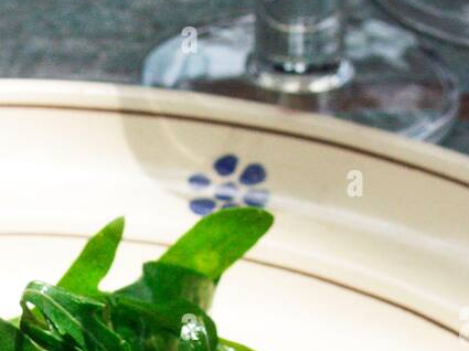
<question>What's the overall length of the glass foot base at (344, 94)? In centimetres, please. Roughly is fine. Don't use digits.</question>
<answer>eight centimetres</answer>
